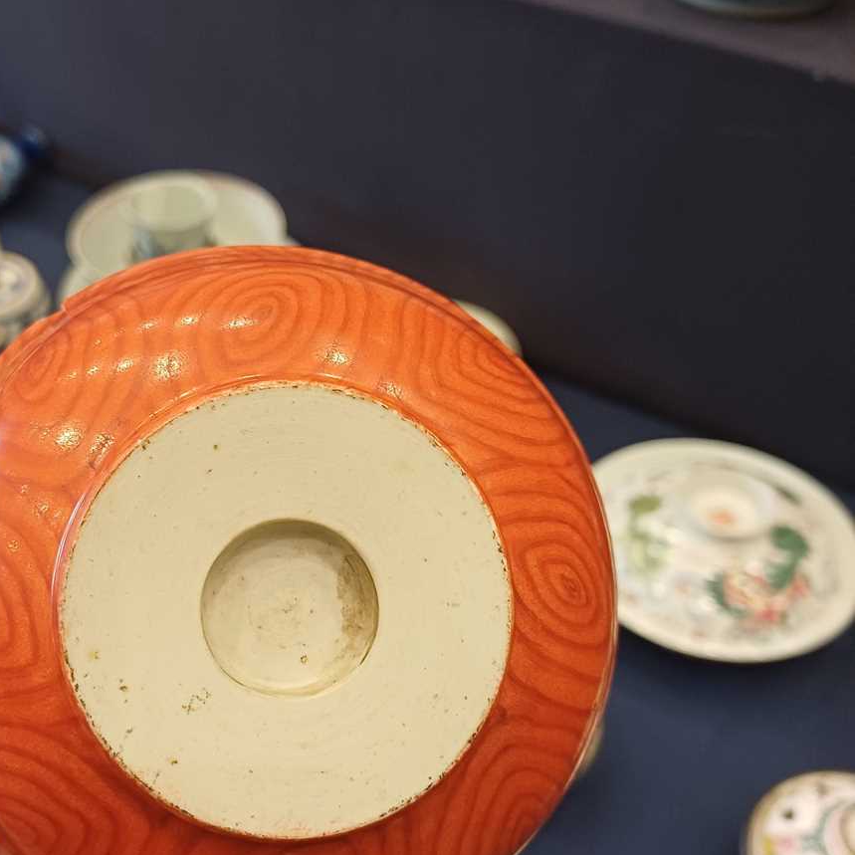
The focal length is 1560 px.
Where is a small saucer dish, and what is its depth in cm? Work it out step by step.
Location: (117, 227)
Edges: (67, 245), (276, 200)
Apparent span = √((276 − 67)² + (245 − 200)²) = 214 px
True span ≈ 12.0 cm
Distance from the camera = focal length × true span ÷ apparent span = 1560 × 12.0 ÷ 214 = 87.5 cm
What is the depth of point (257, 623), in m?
0.47
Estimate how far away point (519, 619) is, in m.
0.46
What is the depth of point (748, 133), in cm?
70.8
